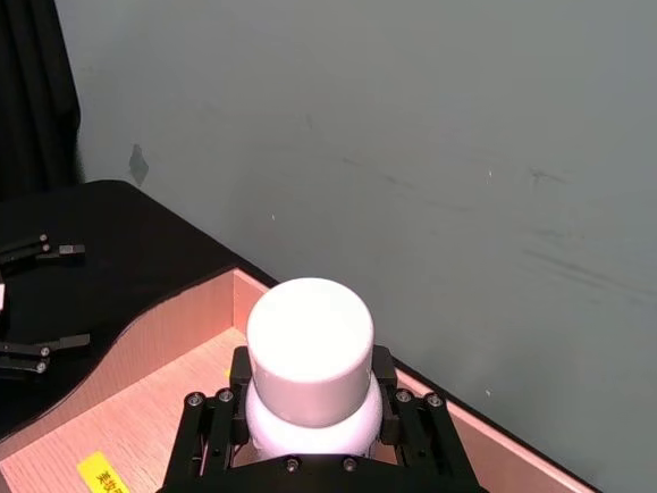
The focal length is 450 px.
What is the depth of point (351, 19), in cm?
39.0
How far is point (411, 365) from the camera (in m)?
0.46
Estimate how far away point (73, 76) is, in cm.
85.4
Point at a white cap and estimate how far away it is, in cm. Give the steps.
Location: (310, 333)
Opposite edges: (310, 278), (310, 426)
Span in pixels = 426 - 278 = 148 px
Physical span ~ 4.2 cm
Distance = focal length * physical span / span in pixels = 450 * 4.2 / 148 = 12.8 cm
